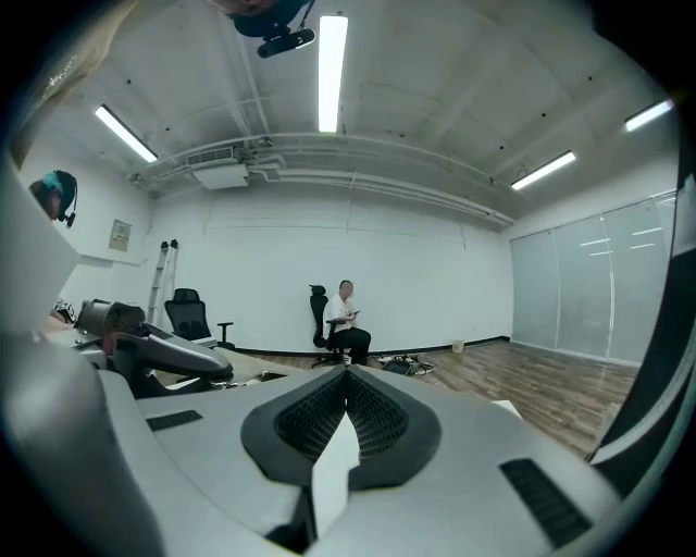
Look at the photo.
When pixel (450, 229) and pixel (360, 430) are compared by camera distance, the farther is pixel (450, 229).
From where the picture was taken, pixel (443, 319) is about 2.70 m away.
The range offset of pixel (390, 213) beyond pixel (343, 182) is 0.47 m.
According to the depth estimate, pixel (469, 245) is 2.92 m from the camera.
